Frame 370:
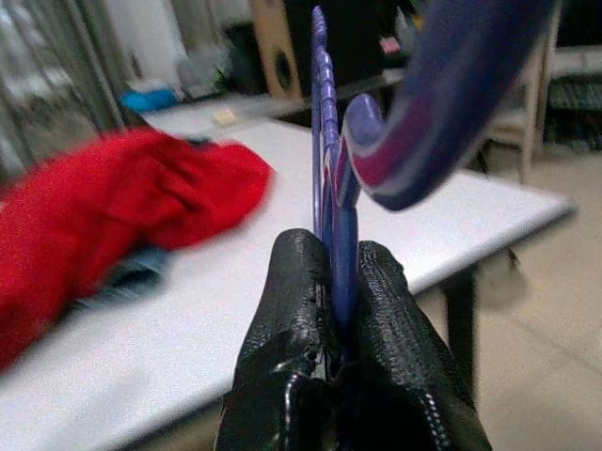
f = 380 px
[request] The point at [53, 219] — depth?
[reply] 33.8 cm
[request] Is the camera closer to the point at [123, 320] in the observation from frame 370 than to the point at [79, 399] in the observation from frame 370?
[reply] No
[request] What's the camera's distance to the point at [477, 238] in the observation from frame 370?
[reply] 34.0 cm
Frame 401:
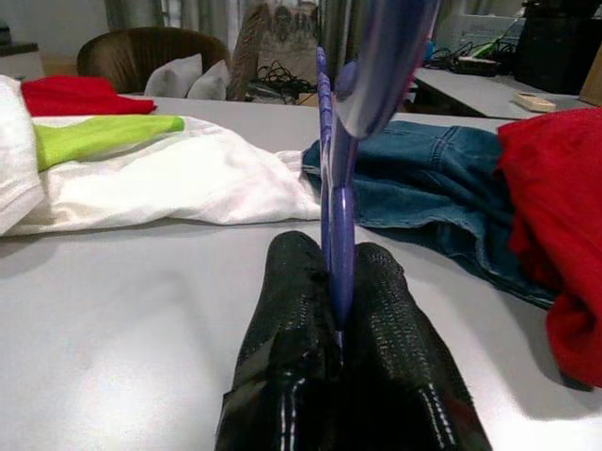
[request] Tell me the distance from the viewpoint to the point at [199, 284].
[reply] 25.6 cm
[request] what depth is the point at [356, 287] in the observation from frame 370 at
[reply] 6.8 cm
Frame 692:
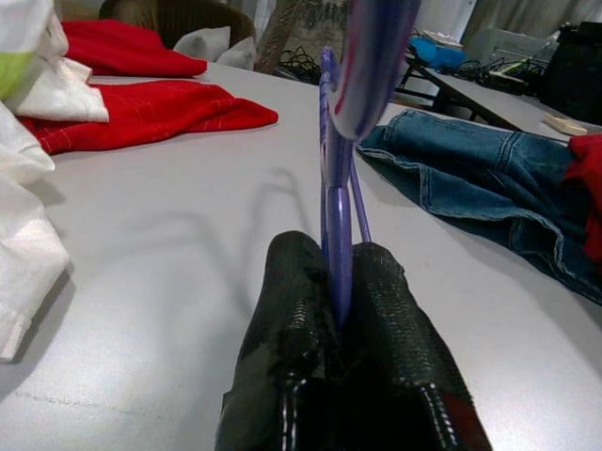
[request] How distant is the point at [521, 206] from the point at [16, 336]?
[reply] 39.8 cm
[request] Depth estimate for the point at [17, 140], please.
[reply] 20.3 cm
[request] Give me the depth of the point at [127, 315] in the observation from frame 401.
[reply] 22.6 cm
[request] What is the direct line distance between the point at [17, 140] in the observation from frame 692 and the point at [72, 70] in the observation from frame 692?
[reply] 17.3 cm
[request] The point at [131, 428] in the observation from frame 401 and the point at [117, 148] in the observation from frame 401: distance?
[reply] 28.5 cm
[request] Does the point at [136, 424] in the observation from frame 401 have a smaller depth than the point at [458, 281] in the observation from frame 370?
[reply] Yes
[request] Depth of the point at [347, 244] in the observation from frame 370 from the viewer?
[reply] 6.7 cm
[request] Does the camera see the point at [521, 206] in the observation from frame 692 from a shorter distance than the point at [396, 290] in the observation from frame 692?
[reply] No
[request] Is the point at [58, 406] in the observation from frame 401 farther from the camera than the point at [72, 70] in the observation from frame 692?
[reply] No
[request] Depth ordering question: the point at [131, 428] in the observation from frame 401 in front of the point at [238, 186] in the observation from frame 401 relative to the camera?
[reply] Yes
